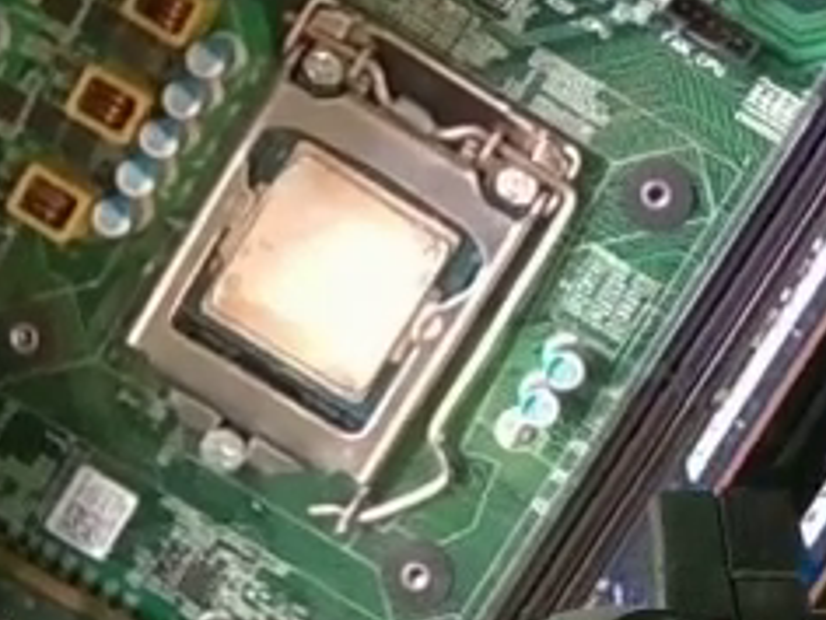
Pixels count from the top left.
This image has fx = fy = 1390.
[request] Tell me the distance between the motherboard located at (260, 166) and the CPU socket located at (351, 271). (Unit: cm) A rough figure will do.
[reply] My estimate is 2 cm.
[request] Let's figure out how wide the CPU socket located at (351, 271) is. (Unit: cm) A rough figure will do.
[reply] The CPU socket located at (351, 271): about 5 cm.
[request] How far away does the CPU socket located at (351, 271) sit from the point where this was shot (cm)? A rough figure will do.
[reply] 22 cm from the camera.
